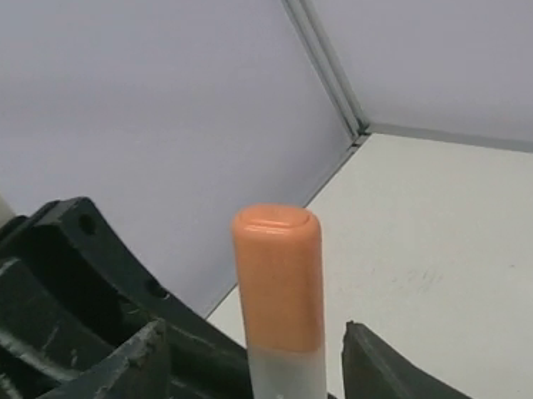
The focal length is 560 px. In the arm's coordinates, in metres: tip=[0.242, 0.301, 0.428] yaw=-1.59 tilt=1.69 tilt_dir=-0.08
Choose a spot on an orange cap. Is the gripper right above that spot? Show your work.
Orange cap: pixel (275, 237)
Where the gripper would land: (290, 374)
Error right in the picture: about 0.017 m (measured parallel to the ground, though from here the point appears left of the landing spot)
Error up in the picture: about 0.011 m
Picture right, in the arm's axes = (cos(yaw), sin(yaw)) = (cos(-1.59), sin(-1.59)) = (-0.019, -1.000)
Picture up, in the arm's axes = (-sin(yaw), cos(yaw)) = (1.000, -0.019)
Move = error right * picture right + error up * picture up = 0.017 * (-0.019, -1.000) + 0.011 * (1.000, -0.019) = (0.011, -0.017) m
New position = tip + move = (0.242, 0.301) + (0.011, -0.017) = (0.253, 0.284) m
Length of the move = sqrt(0.011^2 + (-0.017)^2) = 0.02025 m
Lined up (within 0.02 m)? 0.02025 >= 0.02, so no
